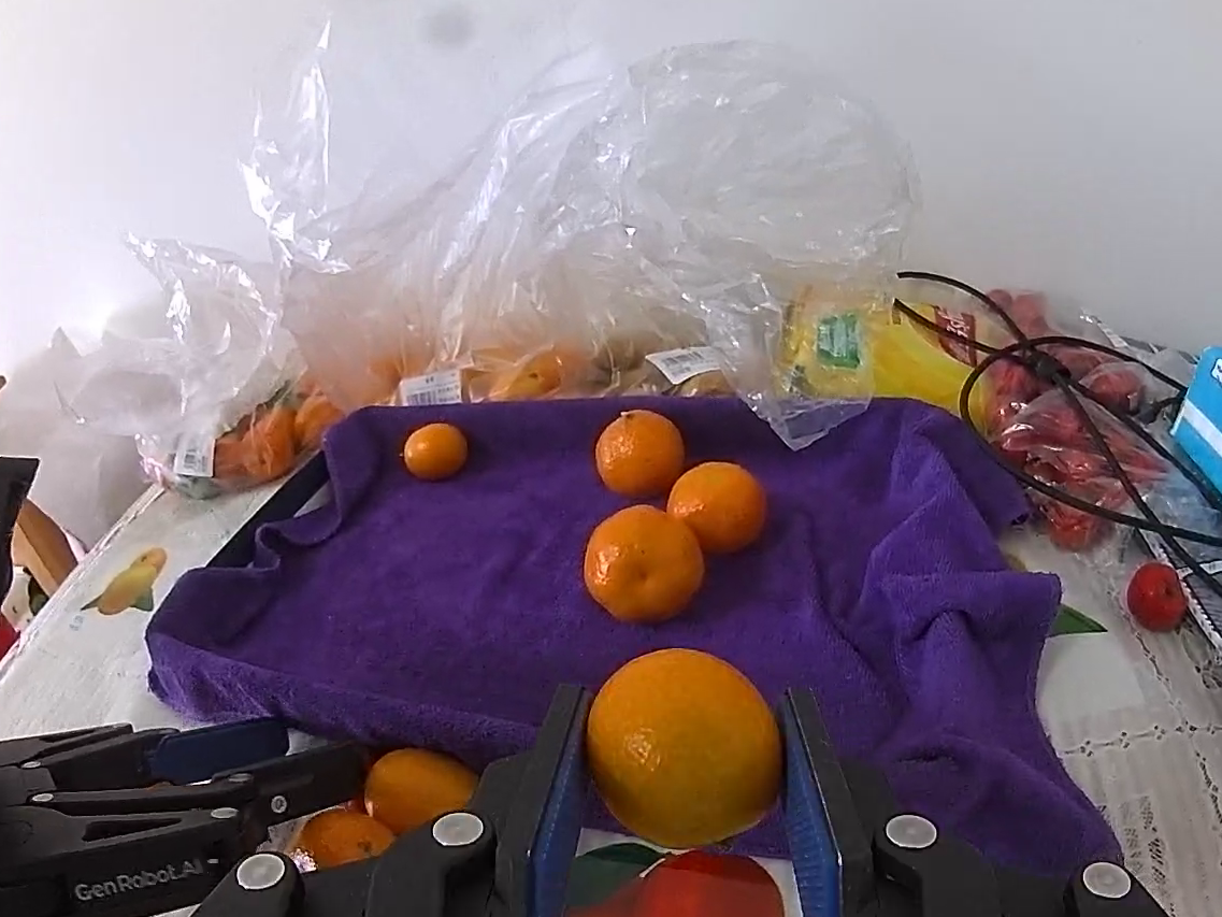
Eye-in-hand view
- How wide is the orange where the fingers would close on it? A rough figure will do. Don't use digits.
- three centimetres
